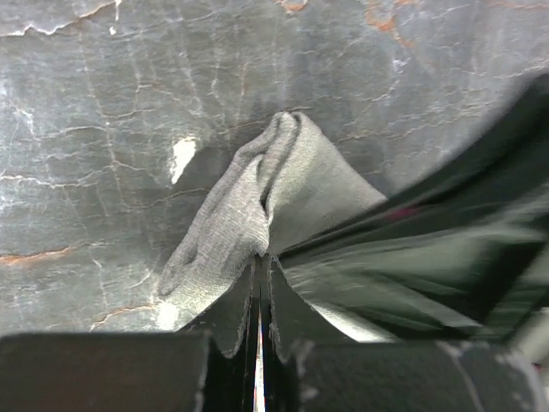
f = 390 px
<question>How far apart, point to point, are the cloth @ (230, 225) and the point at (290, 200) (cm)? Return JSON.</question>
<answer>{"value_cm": 3.2}</answer>
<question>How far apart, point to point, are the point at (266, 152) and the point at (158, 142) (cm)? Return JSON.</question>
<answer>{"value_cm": 4.3}</answer>
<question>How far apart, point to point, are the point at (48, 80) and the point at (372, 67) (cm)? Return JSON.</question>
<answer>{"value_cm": 13.6}</answer>
